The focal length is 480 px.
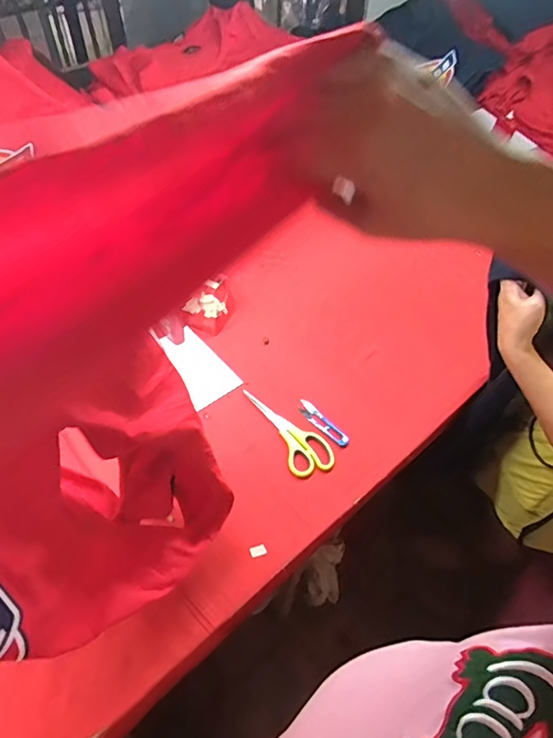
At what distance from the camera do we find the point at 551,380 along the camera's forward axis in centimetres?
66.7

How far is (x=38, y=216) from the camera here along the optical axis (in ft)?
1.21

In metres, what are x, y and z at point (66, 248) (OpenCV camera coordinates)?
(-0.166, -0.095, 0.381)

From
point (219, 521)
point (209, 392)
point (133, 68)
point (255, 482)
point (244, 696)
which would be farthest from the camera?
point (244, 696)

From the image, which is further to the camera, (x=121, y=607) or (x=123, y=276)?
(x=121, y=607)

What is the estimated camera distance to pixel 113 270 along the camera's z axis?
0.40m

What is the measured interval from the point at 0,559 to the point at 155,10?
6.126 feet

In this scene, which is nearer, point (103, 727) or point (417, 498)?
point (103, 727)

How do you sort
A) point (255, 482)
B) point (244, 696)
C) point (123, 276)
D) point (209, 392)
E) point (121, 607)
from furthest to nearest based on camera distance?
point (244, 696) → point (209, 392) → point (255, 482) → point (121, 607) → point (123, 276)

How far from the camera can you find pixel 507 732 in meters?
0.24

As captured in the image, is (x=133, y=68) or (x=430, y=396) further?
(x=133, y=68)

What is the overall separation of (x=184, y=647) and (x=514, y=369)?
1.863 feet

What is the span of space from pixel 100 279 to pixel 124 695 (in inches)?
18.90

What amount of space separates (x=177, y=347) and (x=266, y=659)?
89.6 centimetres

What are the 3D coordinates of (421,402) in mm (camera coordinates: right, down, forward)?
(276, 64, 922)

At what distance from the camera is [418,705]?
0.29 metres

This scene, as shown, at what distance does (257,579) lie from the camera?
0.65 metres

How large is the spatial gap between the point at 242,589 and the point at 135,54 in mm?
1133

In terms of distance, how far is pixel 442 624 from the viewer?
125.7 cm

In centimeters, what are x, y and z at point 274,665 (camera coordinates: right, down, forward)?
(-0.5, 77.0, 125.4)

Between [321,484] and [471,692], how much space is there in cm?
46.2

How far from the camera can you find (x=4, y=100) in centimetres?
87.7

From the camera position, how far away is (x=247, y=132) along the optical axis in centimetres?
30.4
